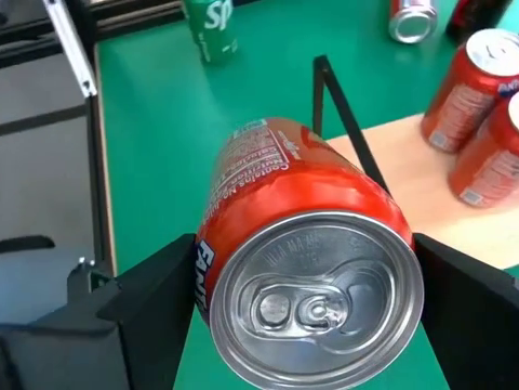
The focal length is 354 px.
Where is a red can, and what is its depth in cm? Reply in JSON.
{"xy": [305, 260], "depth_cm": 8.6}
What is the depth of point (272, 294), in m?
0.088
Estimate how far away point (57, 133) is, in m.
1.589
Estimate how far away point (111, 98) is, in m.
0.528
